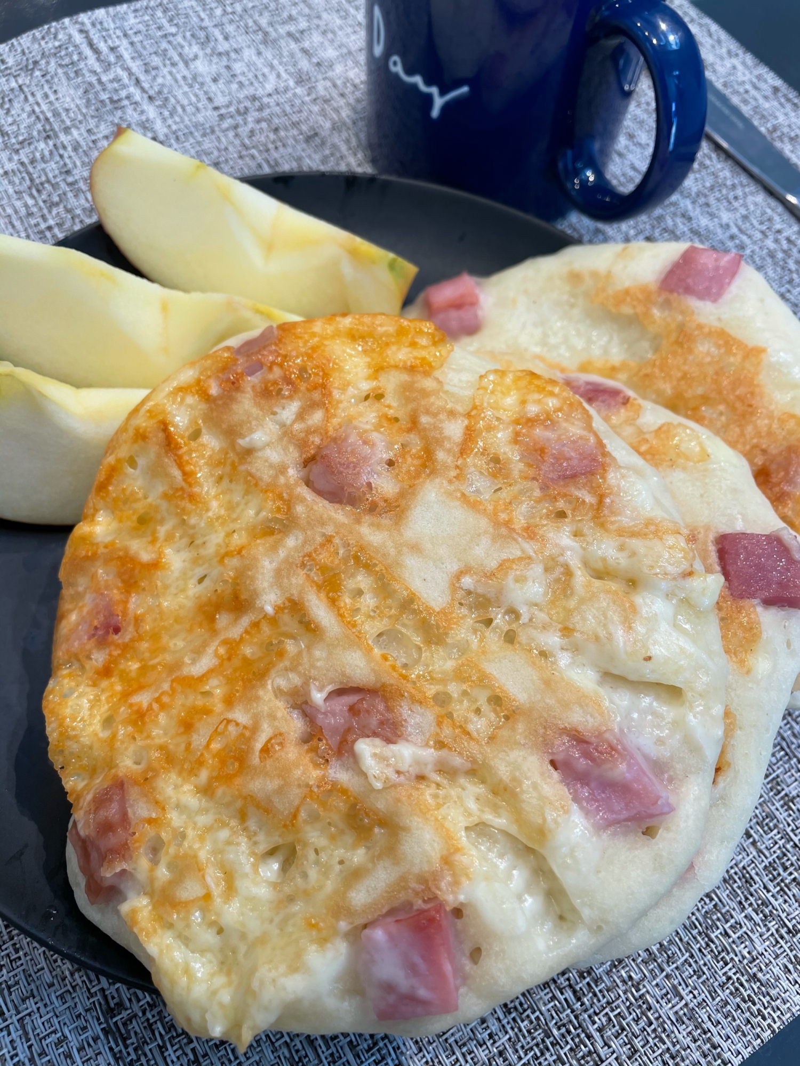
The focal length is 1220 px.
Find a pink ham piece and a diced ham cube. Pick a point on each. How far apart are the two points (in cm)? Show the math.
Pink ham piece: pixel (609, 779), depth: about 17.7 cm
Diced ham cube: pixel (103, 844), depth: about 18.3 cm
Gap in the image plane: about 7.5 cm
Depth gap = 18.3 - 17.7 = 0.6 cm
Distance = sqrt(gap in the image plane^2 + depth gap^2) = sqrt(7.5^2 + 0.6^2) = 7.5 cm
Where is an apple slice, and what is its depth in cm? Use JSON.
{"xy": [234, 236], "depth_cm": 24.0}
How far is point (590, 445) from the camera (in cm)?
19.8
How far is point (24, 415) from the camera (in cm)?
21.5
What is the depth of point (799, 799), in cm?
23.1
